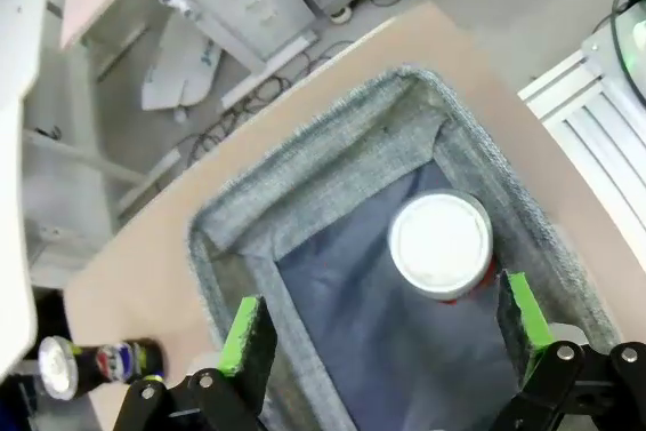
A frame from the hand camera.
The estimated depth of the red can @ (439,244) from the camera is 7 inches.
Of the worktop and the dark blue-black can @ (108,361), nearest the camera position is the dark blue-black can.
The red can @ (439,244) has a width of 2 inches.
